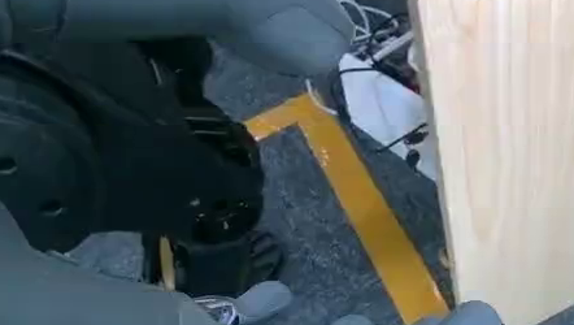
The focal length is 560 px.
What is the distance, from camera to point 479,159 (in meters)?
0.392

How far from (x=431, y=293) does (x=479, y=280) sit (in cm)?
21.3

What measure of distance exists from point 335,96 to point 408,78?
7.28 inches

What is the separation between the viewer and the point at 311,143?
93.1 centimetres

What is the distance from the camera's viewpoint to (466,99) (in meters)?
0.347

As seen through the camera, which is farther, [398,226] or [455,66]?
[398,226]

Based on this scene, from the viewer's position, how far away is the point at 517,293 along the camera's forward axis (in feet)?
1.862

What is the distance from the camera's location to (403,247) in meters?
0.774

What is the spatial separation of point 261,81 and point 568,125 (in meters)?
0.708

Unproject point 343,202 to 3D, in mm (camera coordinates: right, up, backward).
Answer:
(87, -60, -844)

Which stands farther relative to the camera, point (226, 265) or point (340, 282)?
point (340, 282)

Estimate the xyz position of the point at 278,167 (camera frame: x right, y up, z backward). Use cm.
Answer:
(-1.1, -0.8, -91.5)

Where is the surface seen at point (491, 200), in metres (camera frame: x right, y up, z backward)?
(0.163, -0.031, -0.433)

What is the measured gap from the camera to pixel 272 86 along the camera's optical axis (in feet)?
3.391

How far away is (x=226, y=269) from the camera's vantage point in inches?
18.40

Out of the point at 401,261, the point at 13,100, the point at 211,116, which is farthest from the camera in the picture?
the point at 401,261

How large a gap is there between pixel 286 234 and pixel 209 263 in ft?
1.264

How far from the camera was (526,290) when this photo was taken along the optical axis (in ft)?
1.868

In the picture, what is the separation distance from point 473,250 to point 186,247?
24.2 centimetres

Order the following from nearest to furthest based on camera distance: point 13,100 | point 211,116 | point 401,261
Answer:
point 13,100 → point 211,116 → point 401,261

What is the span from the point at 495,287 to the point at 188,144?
352 mm

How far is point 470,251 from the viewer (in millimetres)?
478

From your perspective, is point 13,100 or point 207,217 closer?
point 13,100
